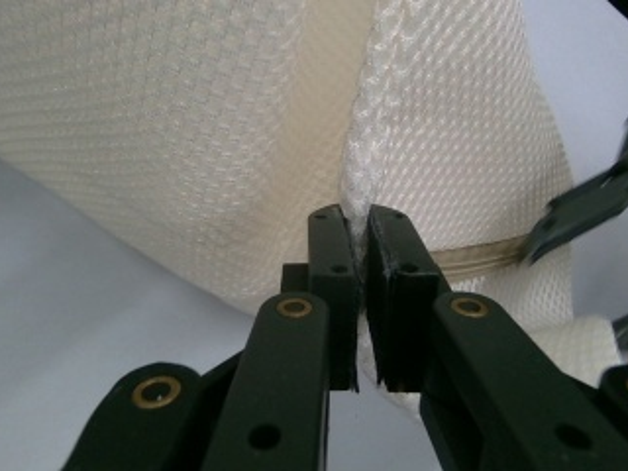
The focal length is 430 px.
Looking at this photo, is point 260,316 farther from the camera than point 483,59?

no

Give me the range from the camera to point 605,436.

The z-distance from the camera to point 605,436 is 48 millimetres.

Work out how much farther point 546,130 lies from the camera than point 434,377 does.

Relative to point 434,377, point 546,130 is further back by 71 millimetres.

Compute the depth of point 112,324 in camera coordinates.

The estimated depth of point 112,324 from the camera is 156 millimetres.

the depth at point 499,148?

The camera sees point 499,148 at a depth of 143 millimetres.

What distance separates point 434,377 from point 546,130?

As the crow flies, point 434,377 to point 546,130 is 112 millimetres.

